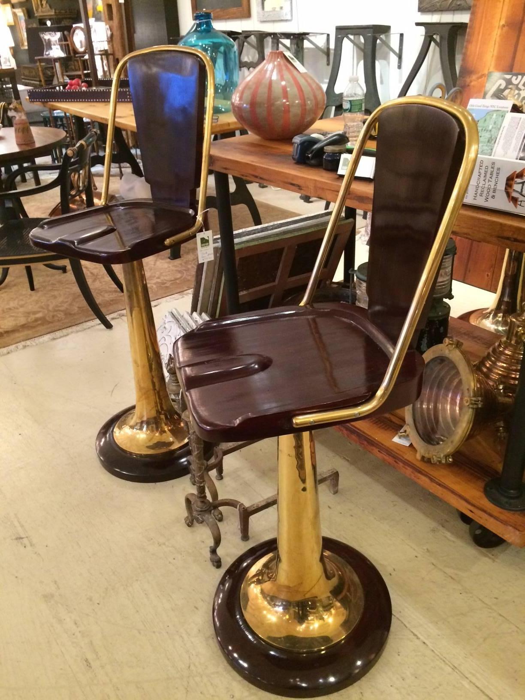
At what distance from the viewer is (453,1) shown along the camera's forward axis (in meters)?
3.70

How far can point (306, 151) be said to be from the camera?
4.94 ft

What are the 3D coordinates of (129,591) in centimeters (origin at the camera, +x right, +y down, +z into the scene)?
(-33, 61, 142)

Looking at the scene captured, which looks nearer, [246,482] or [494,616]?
[494,616]

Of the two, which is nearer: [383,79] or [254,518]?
[254,518]

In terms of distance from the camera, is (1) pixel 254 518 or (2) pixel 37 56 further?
(2) pixel 37 56

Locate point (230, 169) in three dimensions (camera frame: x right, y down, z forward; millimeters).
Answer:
(-93, -519, 1620)

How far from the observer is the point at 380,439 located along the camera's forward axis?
5.25 ft

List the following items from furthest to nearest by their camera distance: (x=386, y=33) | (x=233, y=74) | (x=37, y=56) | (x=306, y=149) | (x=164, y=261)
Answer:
1. (x=37, y=56)
2. (x=386, y=33)
3. (x=164, y=261)
4. (x=233, y=74)
5. (x=306, y=149)

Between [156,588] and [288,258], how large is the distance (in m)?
1.27

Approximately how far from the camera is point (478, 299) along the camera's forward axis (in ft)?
9.13

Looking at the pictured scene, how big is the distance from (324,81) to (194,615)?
495 centimetres

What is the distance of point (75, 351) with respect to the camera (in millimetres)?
2553

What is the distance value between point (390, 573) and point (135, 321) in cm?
101

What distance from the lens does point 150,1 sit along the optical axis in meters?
6.32

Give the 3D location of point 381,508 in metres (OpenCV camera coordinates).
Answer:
(0.34, 0.46, 1.63)

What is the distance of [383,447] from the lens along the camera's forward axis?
1581mm

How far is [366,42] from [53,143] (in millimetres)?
2569

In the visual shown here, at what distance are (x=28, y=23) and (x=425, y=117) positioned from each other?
31.2ft

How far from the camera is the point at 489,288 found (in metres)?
2.86

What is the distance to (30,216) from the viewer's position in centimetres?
427

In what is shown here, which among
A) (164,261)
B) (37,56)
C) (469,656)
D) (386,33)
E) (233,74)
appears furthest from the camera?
(37,56)

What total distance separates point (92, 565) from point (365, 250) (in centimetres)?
238
